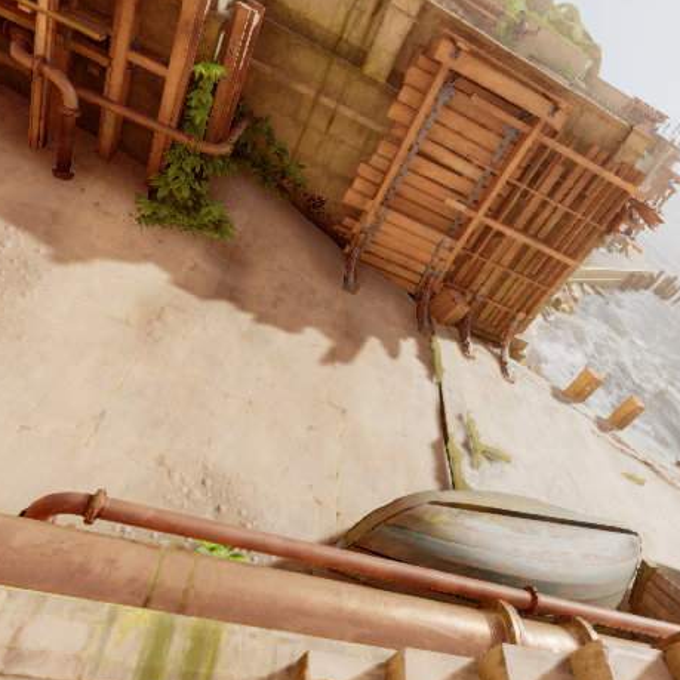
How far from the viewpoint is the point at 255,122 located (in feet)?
29.3

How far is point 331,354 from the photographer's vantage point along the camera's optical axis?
25.4 ft

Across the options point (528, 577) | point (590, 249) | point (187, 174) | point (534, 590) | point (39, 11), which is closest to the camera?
point (534, 590)

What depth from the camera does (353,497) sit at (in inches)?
238

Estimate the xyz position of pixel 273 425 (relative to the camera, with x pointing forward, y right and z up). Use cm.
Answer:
(628, -82, -109)

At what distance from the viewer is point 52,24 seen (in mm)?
5985

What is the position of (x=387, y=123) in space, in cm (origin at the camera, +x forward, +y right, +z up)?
(880, 94, 414)

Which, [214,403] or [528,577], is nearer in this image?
[528,577]

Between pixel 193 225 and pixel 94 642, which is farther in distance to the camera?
pixel 193 225

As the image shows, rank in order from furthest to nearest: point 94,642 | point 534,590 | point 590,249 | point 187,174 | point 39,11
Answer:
point 590,249, point 187,174, point 39,11, point 534,590, point 94,642

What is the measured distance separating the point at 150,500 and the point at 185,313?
2649 mm

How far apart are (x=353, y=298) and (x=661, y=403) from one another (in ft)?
60.3

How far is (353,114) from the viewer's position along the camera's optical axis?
8645mm

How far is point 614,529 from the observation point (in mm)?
6535

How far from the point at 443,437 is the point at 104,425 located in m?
5.03

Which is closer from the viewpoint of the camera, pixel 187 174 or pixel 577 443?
pixel 187 174

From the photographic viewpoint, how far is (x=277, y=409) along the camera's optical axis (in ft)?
21.3

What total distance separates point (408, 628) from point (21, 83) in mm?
8461

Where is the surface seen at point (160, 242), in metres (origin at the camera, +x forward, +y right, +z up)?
(7.25, -2.61, 1.47)

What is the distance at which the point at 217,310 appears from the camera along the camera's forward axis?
708cm

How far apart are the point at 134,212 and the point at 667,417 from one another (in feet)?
73.8

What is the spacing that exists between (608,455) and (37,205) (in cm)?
1251

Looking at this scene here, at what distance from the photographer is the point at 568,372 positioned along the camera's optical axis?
18817mm
